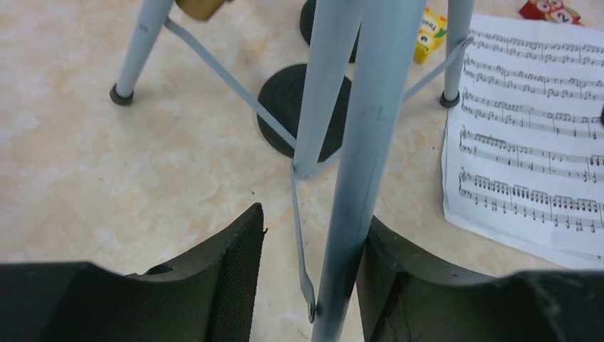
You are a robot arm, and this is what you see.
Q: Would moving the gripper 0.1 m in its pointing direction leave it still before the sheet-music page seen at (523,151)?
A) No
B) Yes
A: B)
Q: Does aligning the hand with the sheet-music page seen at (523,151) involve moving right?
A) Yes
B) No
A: A)
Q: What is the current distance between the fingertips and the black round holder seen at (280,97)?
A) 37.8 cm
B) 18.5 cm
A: B)
